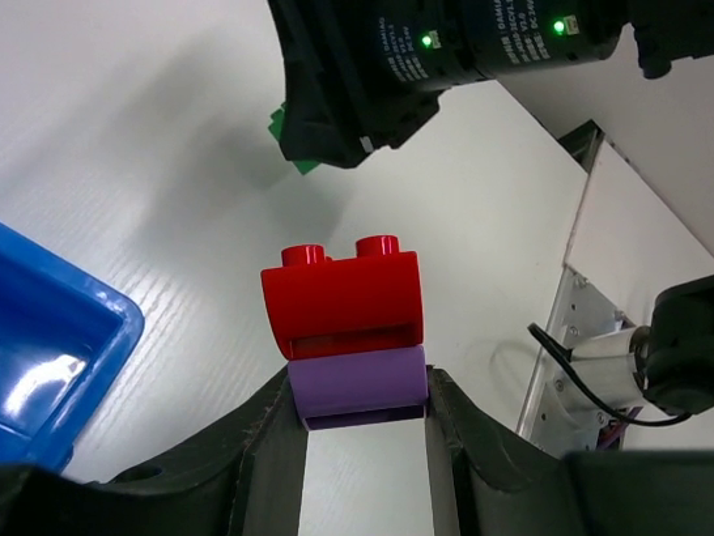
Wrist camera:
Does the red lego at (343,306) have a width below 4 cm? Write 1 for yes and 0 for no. 1
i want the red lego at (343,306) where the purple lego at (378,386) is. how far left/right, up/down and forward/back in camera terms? right by 0.8 cm, down by 2.0 cm and forward by 0.6 cm
